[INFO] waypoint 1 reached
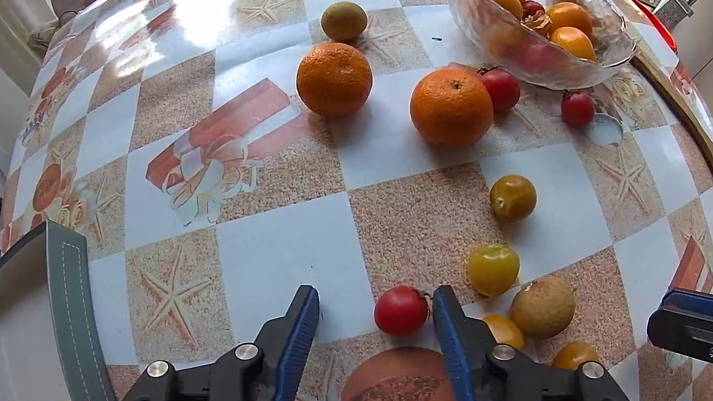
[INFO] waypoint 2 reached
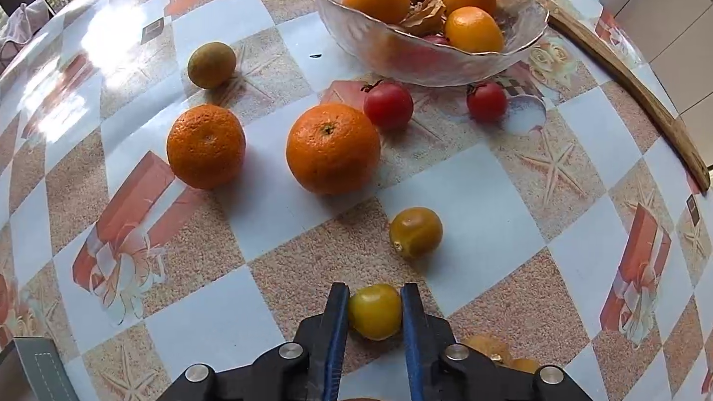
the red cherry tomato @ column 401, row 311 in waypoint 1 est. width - 0.8 inches
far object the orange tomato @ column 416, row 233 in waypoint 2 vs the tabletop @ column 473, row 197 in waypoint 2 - The tabletop
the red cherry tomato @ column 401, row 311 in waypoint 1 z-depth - 4.3 inches
